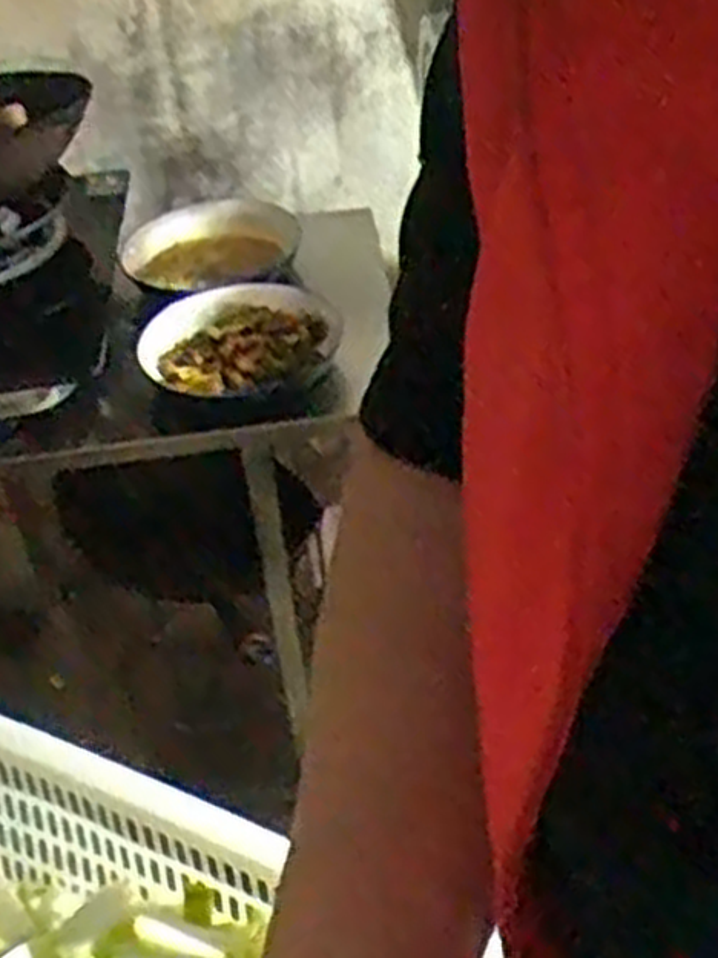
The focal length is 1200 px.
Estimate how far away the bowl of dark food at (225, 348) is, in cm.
120.2
